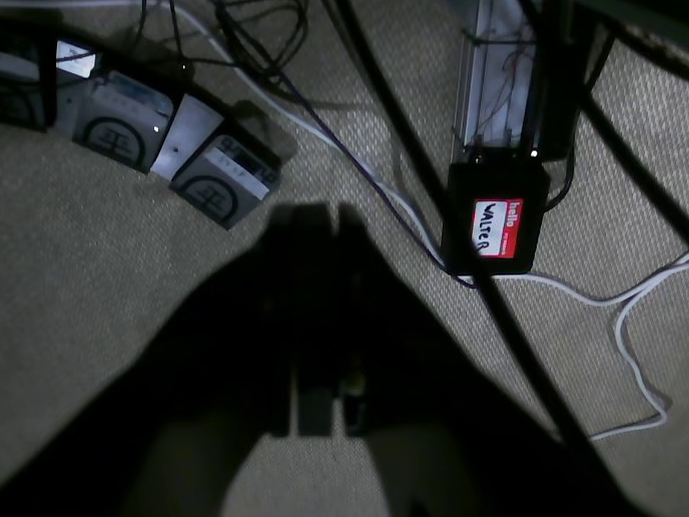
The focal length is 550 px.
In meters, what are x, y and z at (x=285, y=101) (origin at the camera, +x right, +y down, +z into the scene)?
(-0.067, -0.178, 0.608)

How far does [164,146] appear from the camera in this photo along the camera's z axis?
58.8 cm

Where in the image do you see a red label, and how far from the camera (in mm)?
(494,217), 638 mm

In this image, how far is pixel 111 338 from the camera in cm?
81.4

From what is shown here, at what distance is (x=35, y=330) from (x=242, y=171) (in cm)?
46.3

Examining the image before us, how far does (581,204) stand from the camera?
0.719m

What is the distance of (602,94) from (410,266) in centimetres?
30.5

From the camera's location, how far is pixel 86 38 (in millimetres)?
554

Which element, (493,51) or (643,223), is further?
(643,223)

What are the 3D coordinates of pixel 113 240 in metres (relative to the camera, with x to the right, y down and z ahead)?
(-0.313, -0.024, 0.715)

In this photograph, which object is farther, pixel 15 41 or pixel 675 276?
pixel 675 276

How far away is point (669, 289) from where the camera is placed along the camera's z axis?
79.4cm

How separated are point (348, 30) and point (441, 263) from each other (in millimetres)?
321

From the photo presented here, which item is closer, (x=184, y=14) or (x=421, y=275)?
(x=184, y=14)

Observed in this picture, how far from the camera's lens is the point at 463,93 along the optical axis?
1.901ft

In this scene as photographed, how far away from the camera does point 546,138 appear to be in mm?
586

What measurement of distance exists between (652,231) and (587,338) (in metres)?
0.193

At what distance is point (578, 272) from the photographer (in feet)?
2.563
